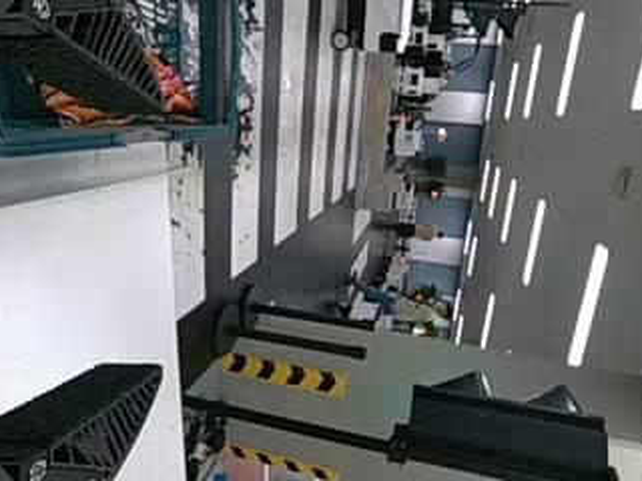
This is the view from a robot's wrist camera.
Q: How far is the surface at (530, 189) from me, looking through this camera? Reply in plain English.
A: Depth: 6.86 metres.
Q: Estimate how far the surface at (183, 371) lies from the surface at (530, 189) in the physical scene. Reply in plain English.
A: Just about 6.29 metres.
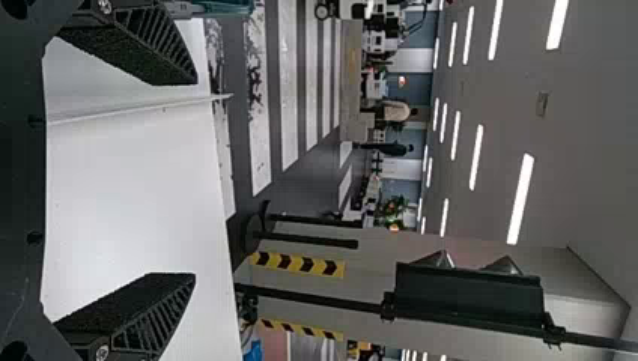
Q: How far is the surface at (202, 94) from me, looking through this camera? Reply in plain English.
A: Depth: 0.60 metres.
Q: Estimate how far the surface at (545, 128) lies from the surface at (416, 337) in the physical scene. Reply in plain English.
A: Just about 2.62 metres.
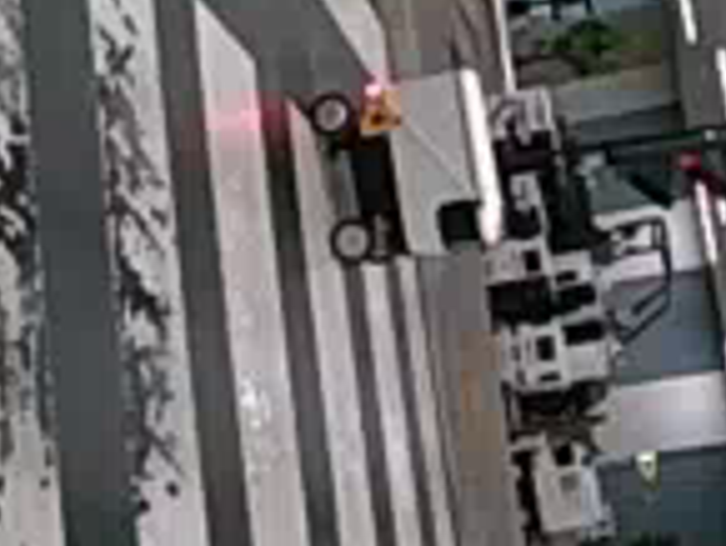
Q: How far is the surface at (698, 458) from me, looking through this camera? Reply in plain English.
A: Depth: 14.63 metres.
Q: Estimate how far the surface at (242, 222) lies from the surface at (388, 498) in the physical scene. Reply in plain English.
A: Just about 1.79 metres.
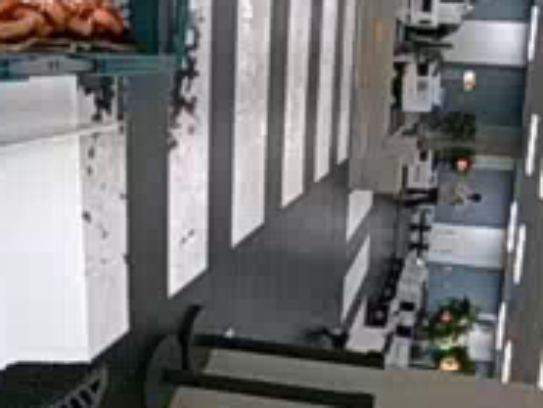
Q: How far is the surface at (503, 22) from me, looking through this camera? Reply in plain English.
A: Depth: 11.93 metres.
Q: Estimate how far the surface at (520, 374) lies from the surface at (497, 400) in the physical scene. Reply in plain English.
A: Just about 8.16 metres.
